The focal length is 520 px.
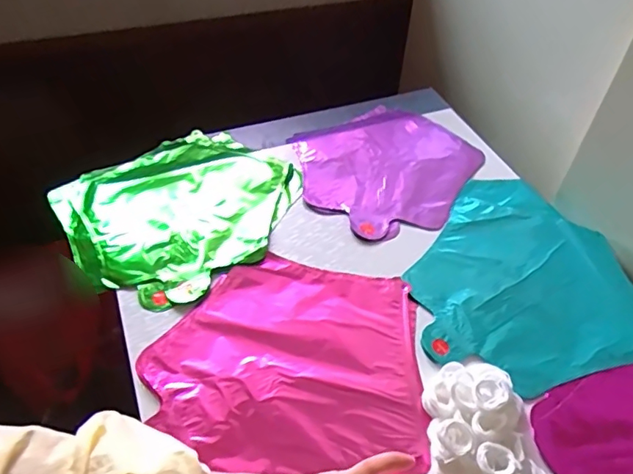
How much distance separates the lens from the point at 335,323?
491mm

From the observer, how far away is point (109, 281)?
0.525 meters

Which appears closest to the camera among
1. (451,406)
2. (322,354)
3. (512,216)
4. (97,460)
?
(97,460)

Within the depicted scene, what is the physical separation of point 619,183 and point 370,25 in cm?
60.5

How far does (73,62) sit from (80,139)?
227mm

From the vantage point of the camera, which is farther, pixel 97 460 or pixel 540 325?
pixel 540 325

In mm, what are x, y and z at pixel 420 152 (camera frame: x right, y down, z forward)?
(133, -108, 668)

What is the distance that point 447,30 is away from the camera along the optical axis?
1.117 meters

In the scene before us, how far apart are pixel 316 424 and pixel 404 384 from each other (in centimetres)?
8.3

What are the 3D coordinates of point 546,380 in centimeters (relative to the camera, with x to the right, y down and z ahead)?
(20.2, 12.6, 45.9)

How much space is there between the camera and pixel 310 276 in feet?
1.734

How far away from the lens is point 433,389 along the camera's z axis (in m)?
0.435

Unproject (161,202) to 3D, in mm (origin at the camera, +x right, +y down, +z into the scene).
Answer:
(-177, -39, 594)

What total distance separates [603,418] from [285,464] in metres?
0.267

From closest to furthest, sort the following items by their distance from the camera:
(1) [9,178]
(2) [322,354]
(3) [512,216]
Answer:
1. (2) [322,354]
2. (3) [512,216]
3. (1) [9,178]

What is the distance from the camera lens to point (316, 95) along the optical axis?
3.639 feet

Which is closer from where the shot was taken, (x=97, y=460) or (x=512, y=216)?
(x=97, y=460)

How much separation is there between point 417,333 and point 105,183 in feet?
1.325

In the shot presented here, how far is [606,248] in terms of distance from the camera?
590mm

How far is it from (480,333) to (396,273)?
0.100 m

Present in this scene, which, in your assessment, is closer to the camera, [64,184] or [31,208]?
[64,184]

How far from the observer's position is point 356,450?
16.19 inches

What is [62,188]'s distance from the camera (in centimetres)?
62.6
